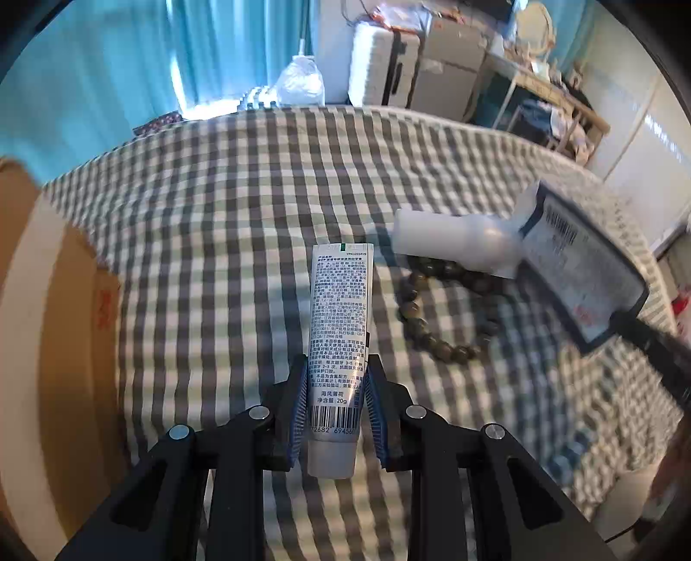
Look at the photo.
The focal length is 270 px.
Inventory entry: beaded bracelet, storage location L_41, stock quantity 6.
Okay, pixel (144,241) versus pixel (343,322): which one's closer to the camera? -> pixel (343,322)
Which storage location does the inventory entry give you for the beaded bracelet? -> The storage location given is L_41.
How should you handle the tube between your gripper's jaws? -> Grip it gently, without squeezing out its contents.
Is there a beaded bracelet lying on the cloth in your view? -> Yes, there is.
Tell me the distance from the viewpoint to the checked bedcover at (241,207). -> about 19.1 cm
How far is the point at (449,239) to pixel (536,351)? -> about 11.5 cm
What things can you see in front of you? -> A white tube, a beaded bracelet, a white cylindrical item, a box, a cardboard box, checked cloth, curtains and a suitcase.
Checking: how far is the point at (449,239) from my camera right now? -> about 16.1 cm
